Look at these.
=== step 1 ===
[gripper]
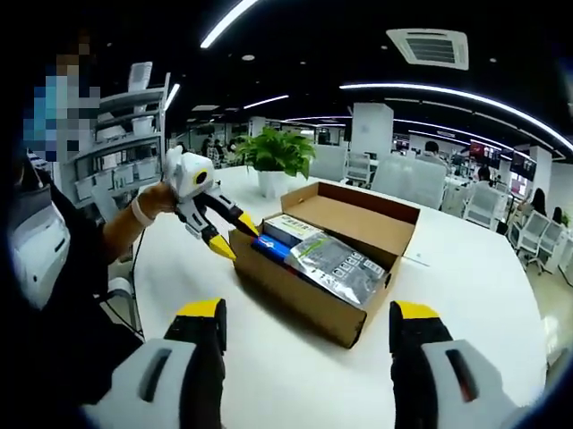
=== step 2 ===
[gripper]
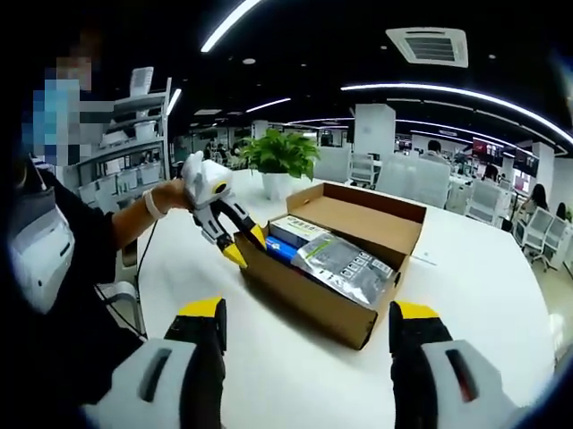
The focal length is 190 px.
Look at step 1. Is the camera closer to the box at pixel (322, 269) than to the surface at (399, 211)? yes
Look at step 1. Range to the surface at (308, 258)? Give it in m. The camera is 0.31 m from the surface at (308, 258).
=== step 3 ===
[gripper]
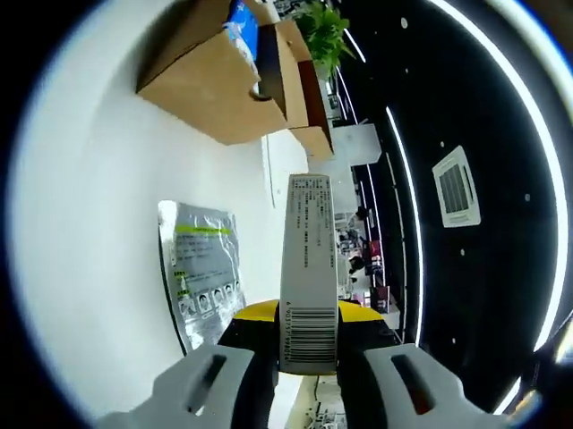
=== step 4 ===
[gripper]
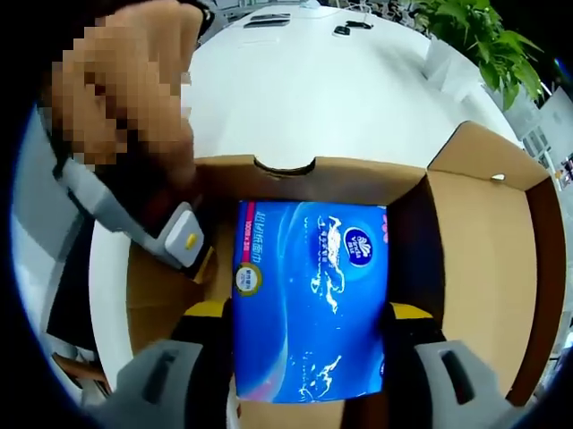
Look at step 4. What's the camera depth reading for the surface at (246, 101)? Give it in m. Somewhere near 0.22 m.
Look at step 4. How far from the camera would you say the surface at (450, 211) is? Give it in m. About 0.08 m.
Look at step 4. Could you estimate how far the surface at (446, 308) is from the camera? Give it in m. 0.06 m or so.
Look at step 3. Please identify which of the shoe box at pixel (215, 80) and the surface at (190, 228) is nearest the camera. The nearer one is the shoe box at pixel (215, 80).
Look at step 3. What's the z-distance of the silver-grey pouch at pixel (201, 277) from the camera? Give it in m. Maybe 0.16 m.
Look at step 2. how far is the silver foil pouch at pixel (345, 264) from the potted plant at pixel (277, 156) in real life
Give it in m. approx 0.59 m
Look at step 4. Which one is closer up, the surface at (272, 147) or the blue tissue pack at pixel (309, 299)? The blue tissue pack at pixel (309, 299), by the look of it.
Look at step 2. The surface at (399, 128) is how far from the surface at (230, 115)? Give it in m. Straight line: 5.16 m.
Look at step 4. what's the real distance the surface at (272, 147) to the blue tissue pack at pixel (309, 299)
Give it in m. My estimate is 0.16 m.
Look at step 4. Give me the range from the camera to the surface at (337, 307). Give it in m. It's 0.09 m away.
